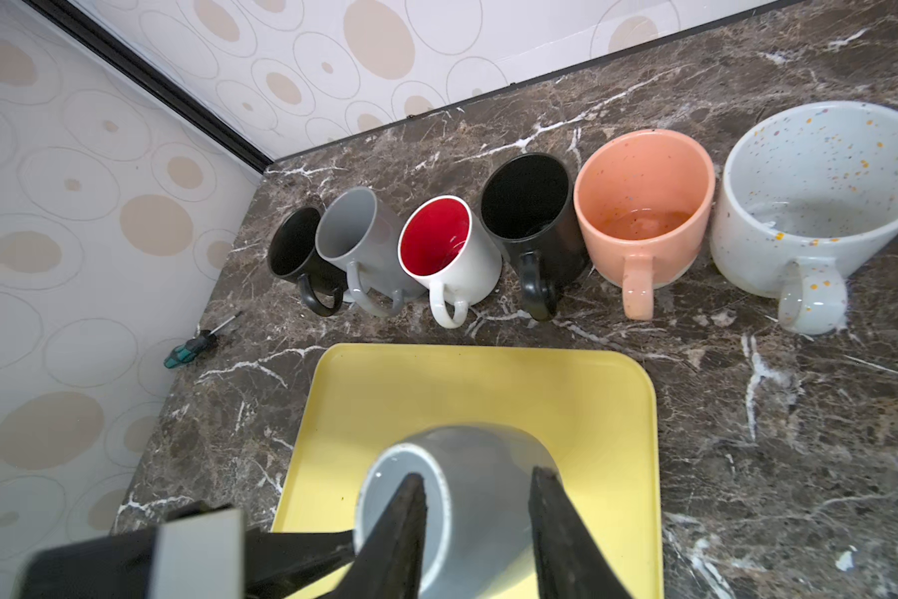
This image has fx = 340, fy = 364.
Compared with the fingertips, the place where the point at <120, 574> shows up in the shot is lower.
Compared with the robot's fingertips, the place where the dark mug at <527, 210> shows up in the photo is higher.
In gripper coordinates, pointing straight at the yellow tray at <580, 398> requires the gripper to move down.
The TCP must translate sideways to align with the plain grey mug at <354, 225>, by 5.3 inches left.
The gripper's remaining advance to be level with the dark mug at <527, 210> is 10.9 inches.
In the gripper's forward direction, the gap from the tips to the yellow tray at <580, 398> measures 6.2 inches.
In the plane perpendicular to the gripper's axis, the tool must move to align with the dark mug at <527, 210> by 2.1 inches right and 0.3 inches up.
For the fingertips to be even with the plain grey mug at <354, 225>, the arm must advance 12.2 inches.
